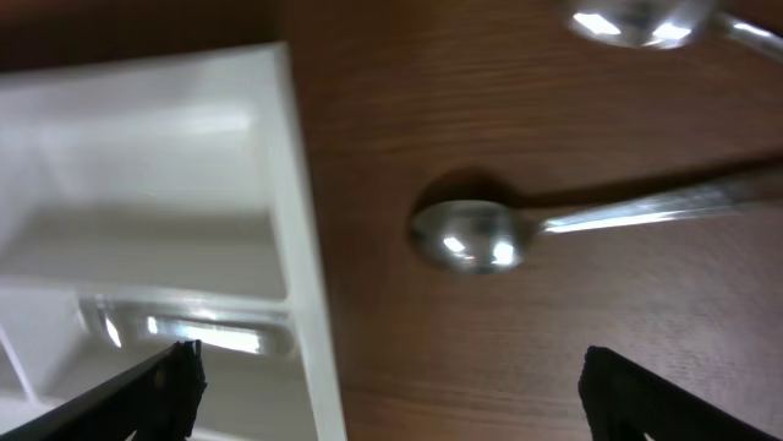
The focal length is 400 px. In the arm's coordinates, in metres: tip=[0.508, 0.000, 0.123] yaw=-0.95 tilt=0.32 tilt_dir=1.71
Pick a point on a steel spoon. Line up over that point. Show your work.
Steel spoon: at (471, 234)
Going straight down, the gripper lands at: (456, 223)
Error right in the image ≈ 0.008 m
Error up in the image ≈ -0.006 m
Image right, in the arm's axes = (cos(yaw), sin(yaw)) = (cos(-0.95), sin(-0.95)) = (0.582, -0.813)
Image up, in the arm's axes = (-sin(yaw), cos(yaw)) = (0.813, 0.582)
Move = error right × image right + error up × image up = 0.008 × (0.582, -0.813) + (-0.006) × (0.813, 0.582) = (0.000, -0.010) m
Goal = tip + move = (0.508, 0.000) + (0.000, -0.010) = (0.508, -0.010) m
Distance to move = √(0.000² + (-0.010)²) = 0.010 m
Already lined up (within 0.02 m)? 0.010 < 0.02, so yes
